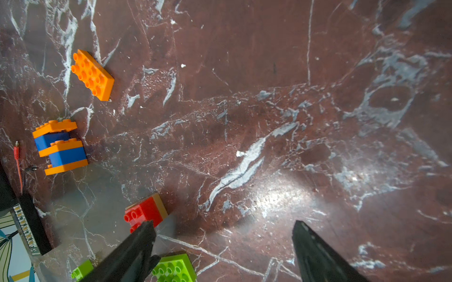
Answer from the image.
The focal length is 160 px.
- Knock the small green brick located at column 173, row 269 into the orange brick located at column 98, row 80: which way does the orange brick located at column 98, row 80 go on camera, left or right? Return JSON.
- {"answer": "left"}
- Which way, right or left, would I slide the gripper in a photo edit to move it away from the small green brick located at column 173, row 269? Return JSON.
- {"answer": "right"}
